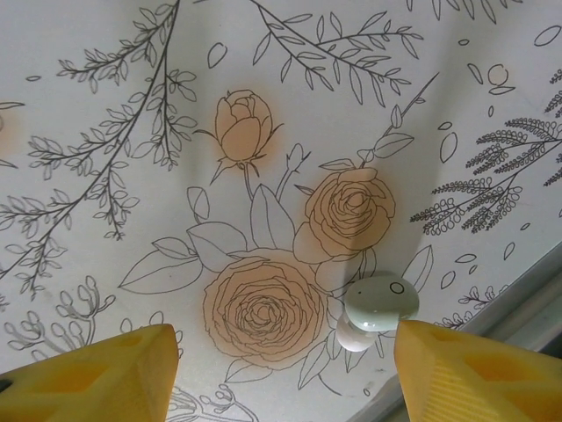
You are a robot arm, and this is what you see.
Operator: Could you estimate how far the mint earbud at [379, 301] is from the camera (centimeters)? Spell it out.
Robot: Ten centimetres
Operator: How far does pixel [424, 17] lie from the point of view of this shot (centimeters)? Spell it out.
Robot: Nine centimetres
Operator: Depth to pixel [421, 270], please. Give it in centimeters. Spell it out.
Robot: Eleven centimetres
Operator: Report the depth value at pixel [357, 349]. Give it in centimeters. Spell it out.
Robot: Ten centimetres
Operator: Could you work out the distance between the mint earbud at [379, 301] and pixel [421, 270] (centimeters)? Spell it out.
Robot: Two centimetres
